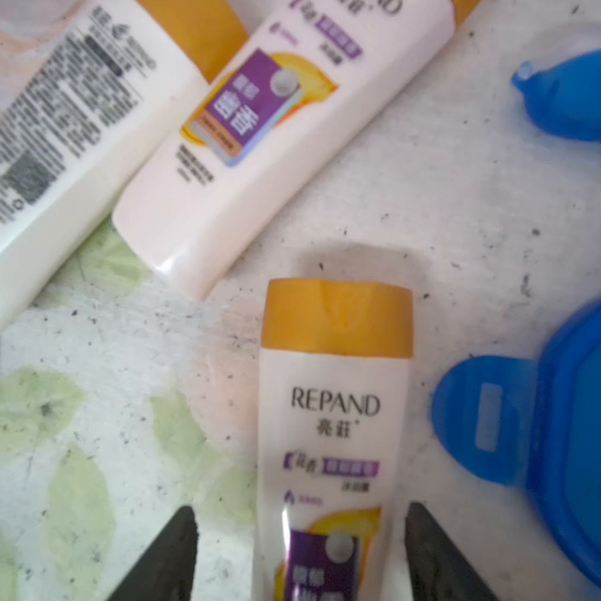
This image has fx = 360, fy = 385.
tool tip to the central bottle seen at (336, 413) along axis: 0.5 inches
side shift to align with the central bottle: Right by 0.4 inches
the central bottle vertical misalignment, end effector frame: Up by 0.9 inches
